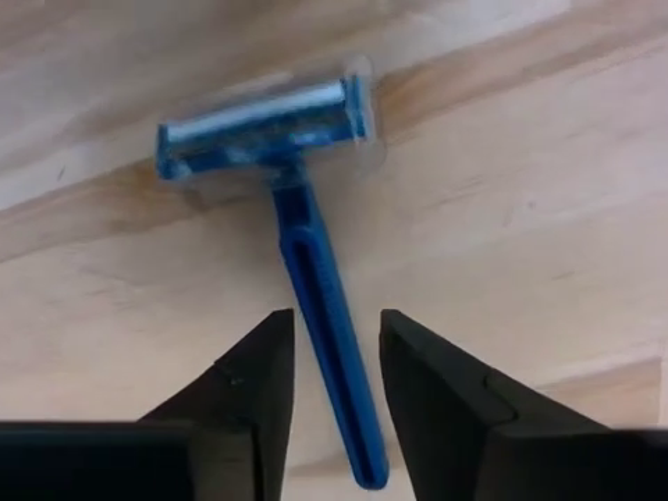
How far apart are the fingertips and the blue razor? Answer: 2.1 in.
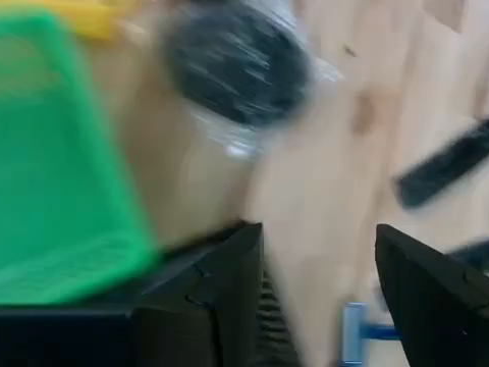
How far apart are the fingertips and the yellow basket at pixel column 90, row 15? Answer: 6.7 in.
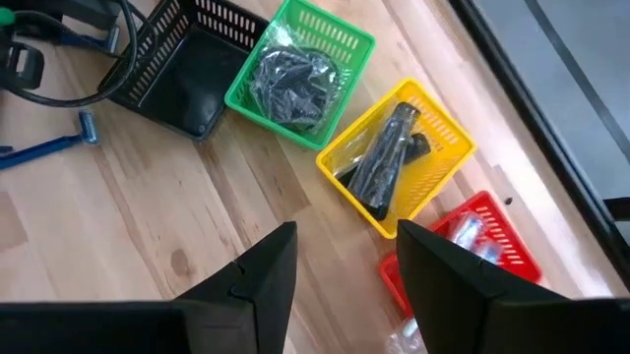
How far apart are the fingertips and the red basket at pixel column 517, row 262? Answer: 13.0 in.
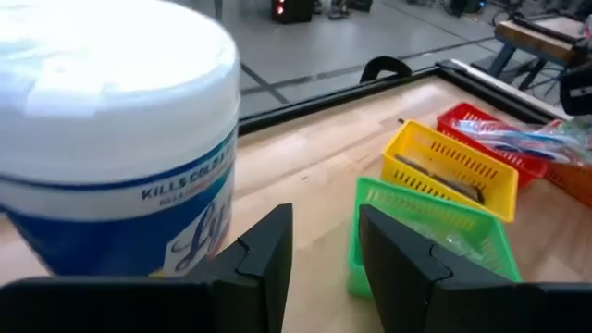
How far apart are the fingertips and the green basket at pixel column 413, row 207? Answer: 9.4 in.
